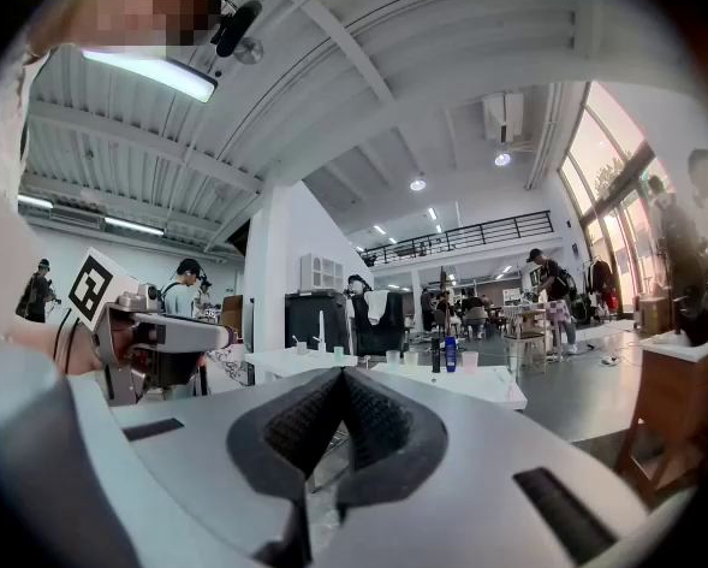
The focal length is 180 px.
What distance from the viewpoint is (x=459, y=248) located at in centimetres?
581.0

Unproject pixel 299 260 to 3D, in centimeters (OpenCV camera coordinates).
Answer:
(-99.4, -43.1, 324.1)

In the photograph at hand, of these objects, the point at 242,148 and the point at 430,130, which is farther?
the point at 430,130

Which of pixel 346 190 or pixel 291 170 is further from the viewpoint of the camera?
pixel 346 190

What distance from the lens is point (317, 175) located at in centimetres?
598.5

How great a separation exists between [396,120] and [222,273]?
4.88m

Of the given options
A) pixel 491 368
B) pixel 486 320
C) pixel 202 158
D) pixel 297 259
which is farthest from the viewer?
pixel 486 320

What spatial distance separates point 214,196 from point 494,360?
494.1cm

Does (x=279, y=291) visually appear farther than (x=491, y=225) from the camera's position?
No

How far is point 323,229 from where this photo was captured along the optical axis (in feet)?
13.00

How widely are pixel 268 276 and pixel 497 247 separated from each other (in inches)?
262.62

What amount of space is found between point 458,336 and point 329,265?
377.1 centimetres

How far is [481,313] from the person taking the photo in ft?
12.02

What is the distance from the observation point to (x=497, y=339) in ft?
11.15

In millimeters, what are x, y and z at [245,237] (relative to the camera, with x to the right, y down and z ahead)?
(-2095, -902, 3141)

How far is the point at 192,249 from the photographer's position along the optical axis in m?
3.56

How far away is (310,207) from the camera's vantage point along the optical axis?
3680 millimetres

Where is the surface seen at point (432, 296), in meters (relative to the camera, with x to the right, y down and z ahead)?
(2.610, 0.426, 5.846)

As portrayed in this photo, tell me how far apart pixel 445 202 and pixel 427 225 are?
1.19m

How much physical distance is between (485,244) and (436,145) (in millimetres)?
3632

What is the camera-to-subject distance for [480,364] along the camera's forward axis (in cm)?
214.4

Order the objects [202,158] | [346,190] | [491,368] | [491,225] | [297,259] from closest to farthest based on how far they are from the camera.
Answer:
[491,368] → [202,158] → [297,259] → [491,225] → [346,190]

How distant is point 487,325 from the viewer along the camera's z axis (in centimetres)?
393.7
